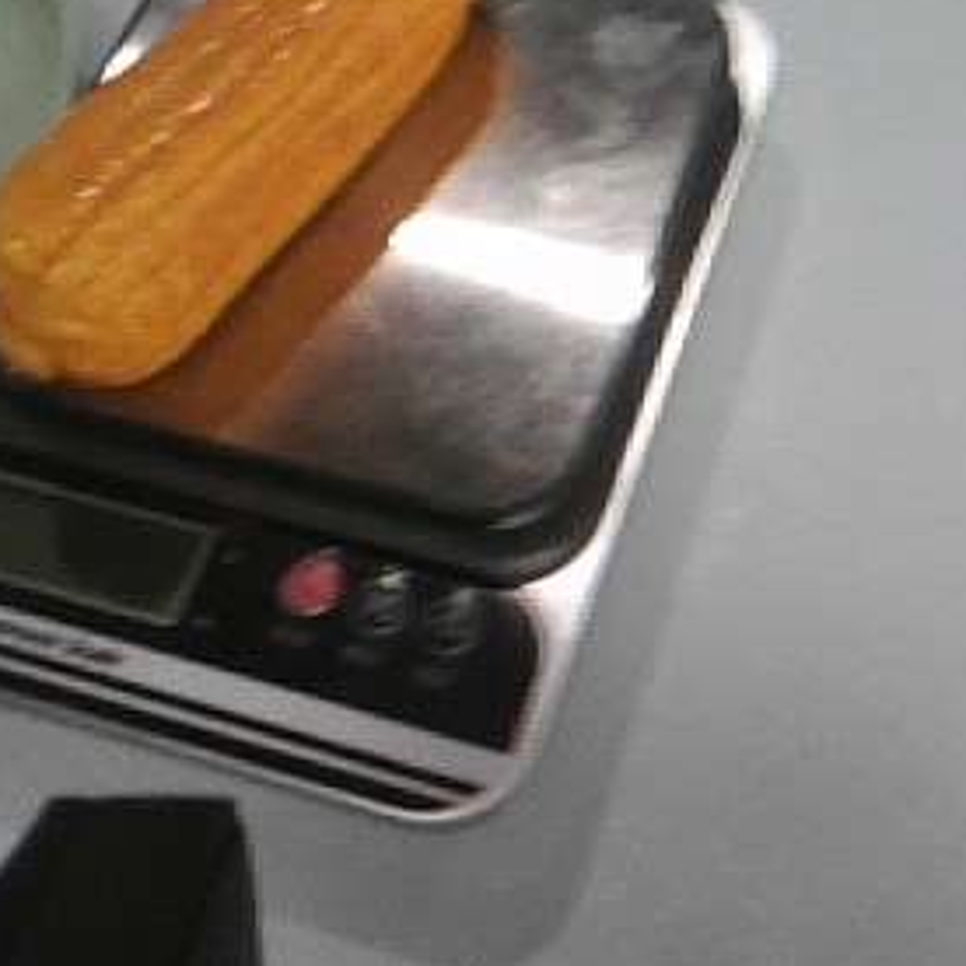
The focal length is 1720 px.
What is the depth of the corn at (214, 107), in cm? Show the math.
Real span ~ 4.3 cm
Edges: (154, 47), (317, 210)
Span in pixels = sqrt((317 - 154)**2 + (210 - 47)**2) = 231 px
Distance = focal length * real span / span in pixels = 1720 * 4.3 / 231 = 32.0 cm
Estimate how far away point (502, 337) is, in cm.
34.0
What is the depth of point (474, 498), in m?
0.323
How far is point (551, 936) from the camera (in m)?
0.319
